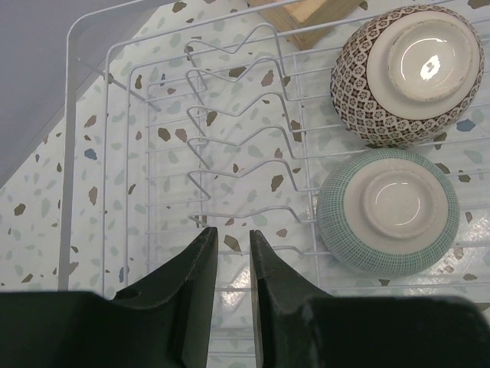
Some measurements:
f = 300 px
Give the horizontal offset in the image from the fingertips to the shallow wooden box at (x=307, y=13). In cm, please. 6.4 cm right
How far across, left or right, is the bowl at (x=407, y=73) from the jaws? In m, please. 0.118 m right
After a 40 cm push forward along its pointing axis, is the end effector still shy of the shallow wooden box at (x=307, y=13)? no
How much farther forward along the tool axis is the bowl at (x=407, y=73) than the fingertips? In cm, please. about 11.4 cm
